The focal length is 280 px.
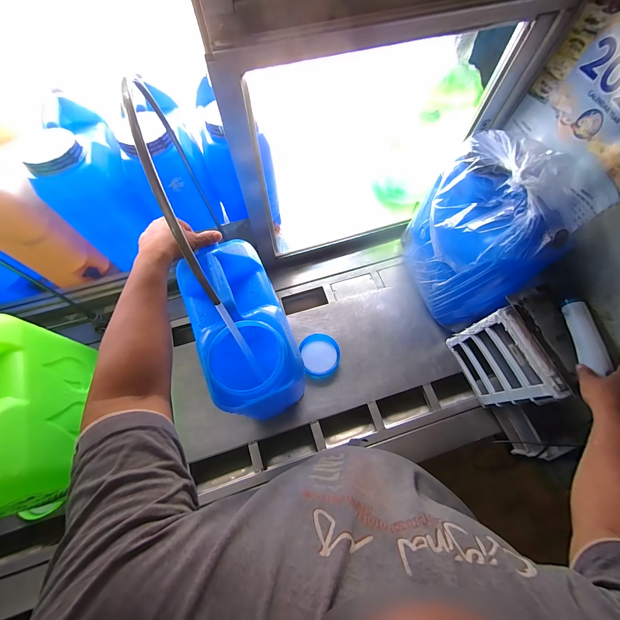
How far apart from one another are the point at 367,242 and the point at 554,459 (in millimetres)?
802

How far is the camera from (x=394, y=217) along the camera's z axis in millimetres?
1260

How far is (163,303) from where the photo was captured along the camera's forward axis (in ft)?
1.357

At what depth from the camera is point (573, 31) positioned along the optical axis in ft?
1.848

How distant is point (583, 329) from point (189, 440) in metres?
0.976

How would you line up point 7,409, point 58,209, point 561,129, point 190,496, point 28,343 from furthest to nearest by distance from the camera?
point 58,209
point 561,129
point 28,343
point 7,409
point 190,496

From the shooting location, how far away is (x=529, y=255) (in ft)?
1.935

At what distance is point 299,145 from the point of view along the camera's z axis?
110.6 cm

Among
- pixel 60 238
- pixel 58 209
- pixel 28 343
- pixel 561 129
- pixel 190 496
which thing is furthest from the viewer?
pixel 60 238

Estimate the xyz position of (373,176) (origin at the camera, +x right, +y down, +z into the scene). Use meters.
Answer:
(0.249, -0.525, 1.111)

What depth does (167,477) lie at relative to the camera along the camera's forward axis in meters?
0.260

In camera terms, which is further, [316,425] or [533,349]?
[316,425]

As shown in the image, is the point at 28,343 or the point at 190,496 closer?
the point at 190,496

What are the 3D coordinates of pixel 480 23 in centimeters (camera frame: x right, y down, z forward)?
(33.3, -56.0, 55.1)

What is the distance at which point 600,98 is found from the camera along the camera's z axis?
547 millimetres

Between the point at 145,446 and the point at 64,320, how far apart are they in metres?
0.932

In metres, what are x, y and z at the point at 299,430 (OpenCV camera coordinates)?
(-0.031, 0.357, 0.835)

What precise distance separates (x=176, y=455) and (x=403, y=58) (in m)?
1.107

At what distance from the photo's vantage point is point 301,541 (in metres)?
0.242

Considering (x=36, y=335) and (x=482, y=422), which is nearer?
(x=36, y=335)

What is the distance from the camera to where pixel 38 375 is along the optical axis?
539mm

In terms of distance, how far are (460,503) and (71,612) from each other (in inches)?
19.63

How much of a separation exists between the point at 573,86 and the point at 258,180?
0.691m
